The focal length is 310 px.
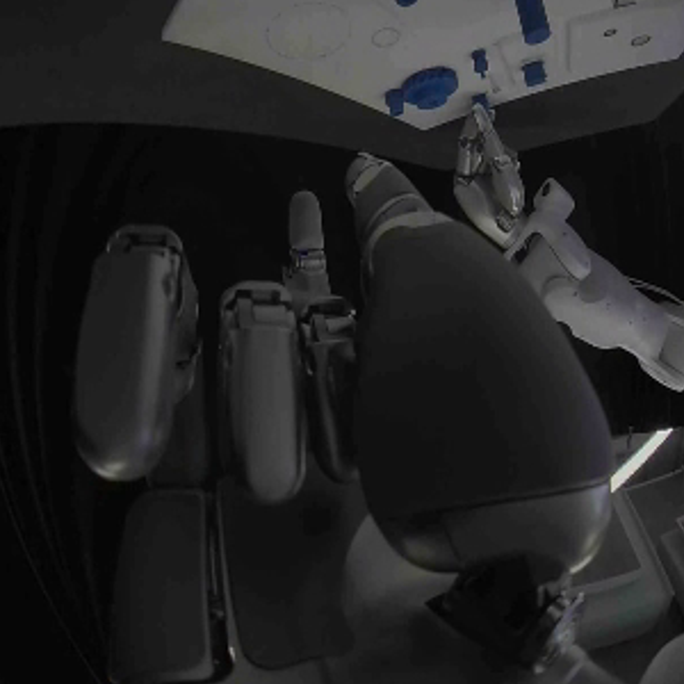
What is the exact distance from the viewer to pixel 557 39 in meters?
0.17

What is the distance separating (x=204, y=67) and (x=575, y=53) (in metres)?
0.35

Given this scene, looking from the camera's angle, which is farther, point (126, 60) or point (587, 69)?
point (587, 69)

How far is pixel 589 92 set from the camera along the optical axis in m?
0.29

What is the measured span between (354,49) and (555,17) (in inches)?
6.86

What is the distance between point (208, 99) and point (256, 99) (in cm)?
4.9

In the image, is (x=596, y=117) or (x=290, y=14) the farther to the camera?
(x=596, y=117)

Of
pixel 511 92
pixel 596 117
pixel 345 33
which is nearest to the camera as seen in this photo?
pixel 345 33

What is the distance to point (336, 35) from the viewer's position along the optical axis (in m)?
0.17

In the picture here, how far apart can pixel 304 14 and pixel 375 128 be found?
0.27 meters

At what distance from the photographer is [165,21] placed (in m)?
0.13

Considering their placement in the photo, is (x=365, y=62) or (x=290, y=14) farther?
(x=365, y=62)

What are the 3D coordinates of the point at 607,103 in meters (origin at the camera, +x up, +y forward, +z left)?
(0.306, 0.323, -0.459)

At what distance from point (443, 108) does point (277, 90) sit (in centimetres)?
22.5

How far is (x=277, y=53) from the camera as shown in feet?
0.61

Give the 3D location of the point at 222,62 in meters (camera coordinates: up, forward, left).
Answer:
(0.170, 0.188, 0.101)

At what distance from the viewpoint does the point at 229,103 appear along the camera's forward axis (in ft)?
0.84

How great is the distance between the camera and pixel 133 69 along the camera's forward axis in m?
0.16

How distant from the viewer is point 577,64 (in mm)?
206

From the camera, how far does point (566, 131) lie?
18.87 inches

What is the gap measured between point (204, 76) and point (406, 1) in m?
0.18

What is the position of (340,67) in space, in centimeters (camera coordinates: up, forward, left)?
(19.0, 21.9, 0.5)

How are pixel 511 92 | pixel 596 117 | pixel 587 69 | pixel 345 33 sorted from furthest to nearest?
pixel 596 117 > pixel 511 92 > pixel 587 69 > pixel 345 33
